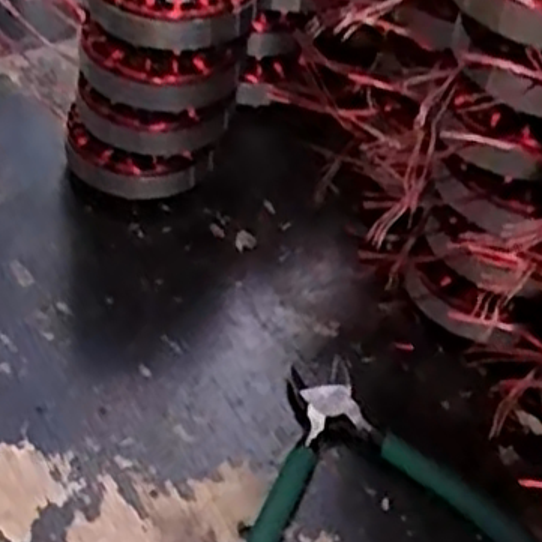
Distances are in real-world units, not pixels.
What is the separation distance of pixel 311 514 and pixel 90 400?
0.12m

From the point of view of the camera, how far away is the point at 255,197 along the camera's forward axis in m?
0.56

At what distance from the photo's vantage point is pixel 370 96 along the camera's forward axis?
0.53m

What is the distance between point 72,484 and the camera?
40.2 centimetres

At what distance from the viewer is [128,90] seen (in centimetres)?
49.2

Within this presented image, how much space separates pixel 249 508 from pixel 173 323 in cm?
11.7

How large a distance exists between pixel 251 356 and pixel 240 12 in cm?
16.9

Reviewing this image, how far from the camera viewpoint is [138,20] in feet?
1.51

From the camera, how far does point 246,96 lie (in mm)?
610

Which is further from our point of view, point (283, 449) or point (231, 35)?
point (231, 35)

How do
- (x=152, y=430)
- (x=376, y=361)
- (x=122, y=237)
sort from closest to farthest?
(x=152, y=430) → (x=376, y=361) → (x=122, y=237)

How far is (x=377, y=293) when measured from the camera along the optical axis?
50.3 centimetres

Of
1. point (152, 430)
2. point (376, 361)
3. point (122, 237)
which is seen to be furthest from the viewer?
point (122, 237)

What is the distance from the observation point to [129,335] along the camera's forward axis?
0.47m

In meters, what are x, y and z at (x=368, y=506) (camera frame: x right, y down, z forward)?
(0.042, 0.103, 0.408)

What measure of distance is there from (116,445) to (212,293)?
4.40 inches

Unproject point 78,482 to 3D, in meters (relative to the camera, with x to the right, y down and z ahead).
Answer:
(-0.083, 0.092, 0.403)

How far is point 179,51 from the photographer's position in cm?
47.1

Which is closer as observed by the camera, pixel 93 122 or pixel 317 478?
pixel 317 478

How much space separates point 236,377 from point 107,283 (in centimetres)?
9.4

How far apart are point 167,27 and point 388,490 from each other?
0.789 ft

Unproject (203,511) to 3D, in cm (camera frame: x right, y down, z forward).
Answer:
(-2.9, 10.3, 39.9)

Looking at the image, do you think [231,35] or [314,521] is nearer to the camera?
[314,521]
